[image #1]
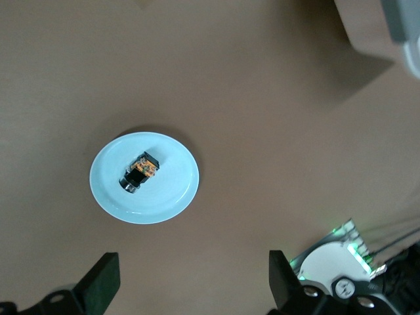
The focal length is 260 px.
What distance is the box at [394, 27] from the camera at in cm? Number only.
28.9
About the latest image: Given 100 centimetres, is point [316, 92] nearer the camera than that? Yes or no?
yes
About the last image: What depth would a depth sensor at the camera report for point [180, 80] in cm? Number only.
40.0
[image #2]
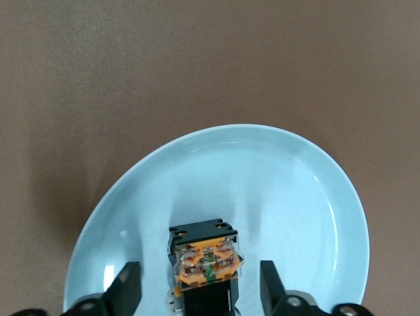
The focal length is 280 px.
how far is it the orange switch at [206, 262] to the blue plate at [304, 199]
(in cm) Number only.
8.1
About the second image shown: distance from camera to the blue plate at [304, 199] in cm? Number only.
18.3
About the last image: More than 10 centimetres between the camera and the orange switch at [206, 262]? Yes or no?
yes
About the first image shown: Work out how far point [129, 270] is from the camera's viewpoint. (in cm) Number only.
55.3
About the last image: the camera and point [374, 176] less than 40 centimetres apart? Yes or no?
yes
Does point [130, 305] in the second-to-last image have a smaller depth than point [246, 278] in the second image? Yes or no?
no
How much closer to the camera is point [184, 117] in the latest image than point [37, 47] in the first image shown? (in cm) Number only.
18.0
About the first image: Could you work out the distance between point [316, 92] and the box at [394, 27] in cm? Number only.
17.2
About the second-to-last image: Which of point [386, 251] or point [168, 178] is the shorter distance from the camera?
point [168, 178]
